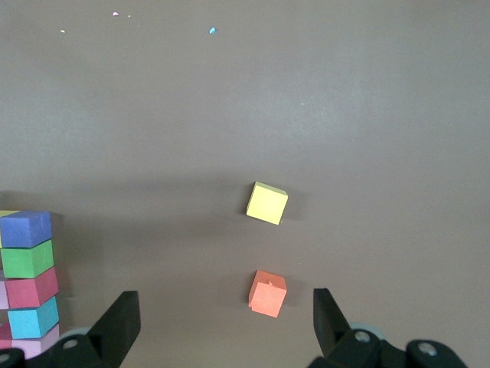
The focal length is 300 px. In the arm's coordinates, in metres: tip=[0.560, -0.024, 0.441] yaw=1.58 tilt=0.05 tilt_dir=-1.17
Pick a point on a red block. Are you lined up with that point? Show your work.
Red block: pixel (268, 293)
Where the gripper would land: (249, 185)
Error right in the image ≈ 0.037 m
Error up in the image ≈ -0.203 m
Image right, in the arm's axes = (cos(yaw), sin(yaw)) = (cos(1.58), sin(1.58)) = (-0.009, 1.000)
Image up, in the arm's axes = (-sin(yaw), cos(yaw)) = (-1.000, -0.009)
Move = error right × image right + error up × image up = 0.037 × (-0.009, 1.000) + (-0.203) × (-1.000, -0.009) = (0.203, 0.039) m
Goal = tip + move = (0.560, -0.024) + (0.203, 0.039) = (0.763, 0.015) m
Distance to move = √(0.203² + 0.039²) = 0.207 m
Lined up (within 0.02 m)? 0.207 ≥ 0.02, so no
